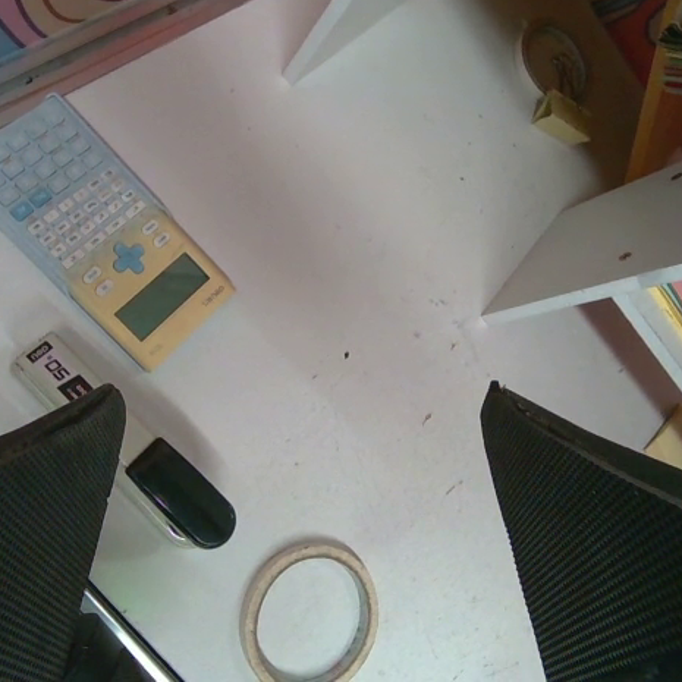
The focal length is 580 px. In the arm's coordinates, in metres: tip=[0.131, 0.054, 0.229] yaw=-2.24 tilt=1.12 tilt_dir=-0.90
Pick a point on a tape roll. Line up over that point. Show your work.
Tape roll: pixel (316, 550)
Where the gripper would land: (146, 424)
Gap right in the image: about 0.111 m
Gap up in the image: about -0.081 m
Image right, in the arm's axes = (cos(yaw), sin(yaw)) = (cos(-2.24), sin(-2.24)) = (-0.620, -0.784)
Image up, in the arm's axes = (-sin(yaw), cos(yaw)) = (0.784, -0.620)
Move = gap right * image right + gap up * image up = 0.111 * (-0.620, -0.784) + (-0.081) * (0.784, -0.620) = (-0.132, -0.037) m
Target = tip + move = (0.131, 0.054) + (-0.132, -0.037) = (-0.001, 0.017) m
Length of the move = sqrt((-0.132)^2 + (-0.037)^2) = 0.137 m
Lined up to begin with (within 0.02 m)? 0.137 >= 0.02, so no
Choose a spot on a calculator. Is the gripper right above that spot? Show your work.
Calculator: pixel (46, 179)
Where the gripper would land: (146, 424)
Gap right in the image: about -0.067 m
Gap up in the image: about 0.140 m
Image right, in the arm's axes = (cos(yaw), sin(yaw)) = (cos(-2.24), sin(-2.24)) = (-0.620, -0.784)
Image up, in the arm's axes = (-sin(yaw), cos(yaw)) = (0.784, -0.620)
Move = gap right * image right + gap up * image up = -0.067 * (-0.620, -0.784) + 0.140 * (0.784, -0.620) = (0.151, -0.034) m
Target = tip + move = (0.131, 0.054) + (0.151, -0.034) = (0.282, 0.020) m
Length of the move = sqrt(0.151^2 + (-0.034)^2) = 0.155 m
Lined up (within 0.02 m)? 0.155 >= 0.02, so no
